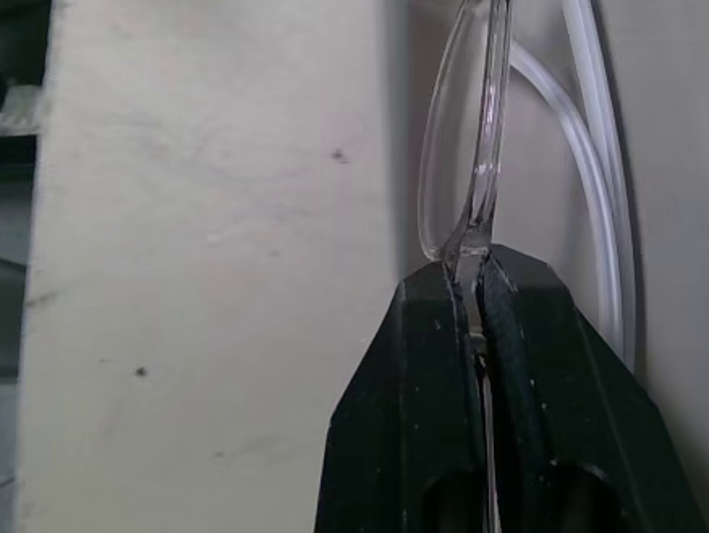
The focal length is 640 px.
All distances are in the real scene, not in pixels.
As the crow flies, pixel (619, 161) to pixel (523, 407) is 0.056 metres.
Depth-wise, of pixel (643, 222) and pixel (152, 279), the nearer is pixel (643, 222).
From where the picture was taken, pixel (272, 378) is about 0.128 metres away.
